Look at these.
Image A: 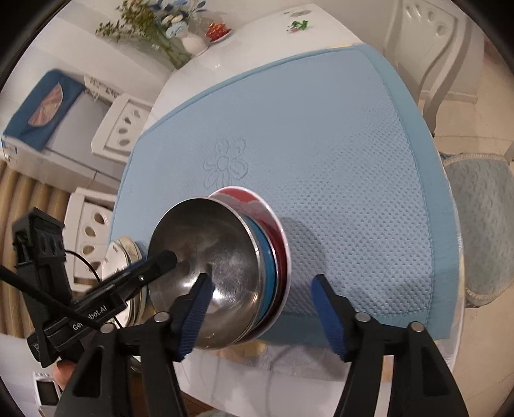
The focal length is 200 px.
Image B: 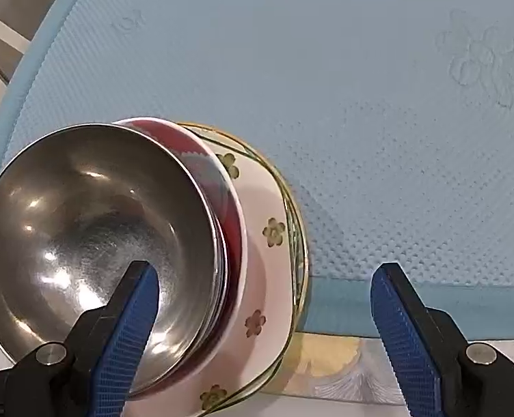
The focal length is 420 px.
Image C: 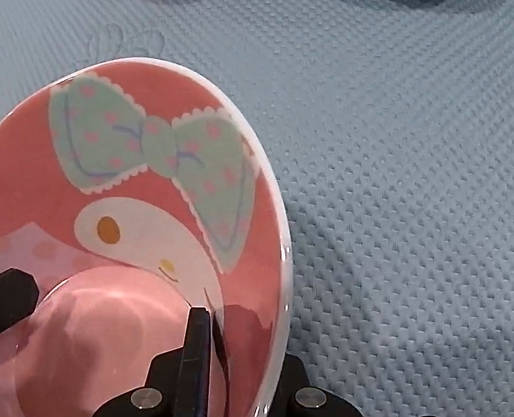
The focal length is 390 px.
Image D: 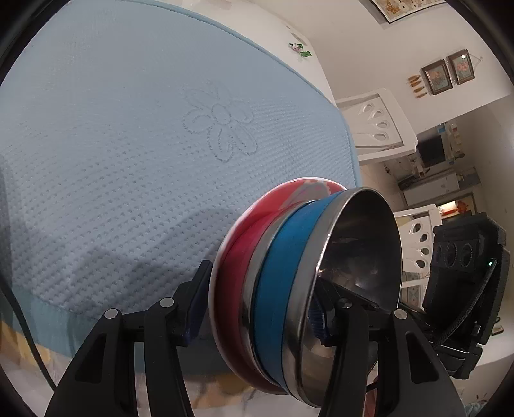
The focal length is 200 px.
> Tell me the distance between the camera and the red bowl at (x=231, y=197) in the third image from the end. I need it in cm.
18
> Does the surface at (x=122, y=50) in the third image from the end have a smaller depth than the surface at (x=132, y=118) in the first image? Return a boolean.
True
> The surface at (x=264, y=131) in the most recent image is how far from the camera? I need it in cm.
21
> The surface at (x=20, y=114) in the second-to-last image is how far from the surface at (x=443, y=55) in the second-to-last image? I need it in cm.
19
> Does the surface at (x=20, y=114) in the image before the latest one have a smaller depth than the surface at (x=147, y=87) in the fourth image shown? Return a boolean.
True
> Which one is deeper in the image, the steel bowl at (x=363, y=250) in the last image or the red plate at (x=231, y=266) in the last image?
steel bowl
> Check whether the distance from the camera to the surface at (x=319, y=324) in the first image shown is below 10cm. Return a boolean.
False
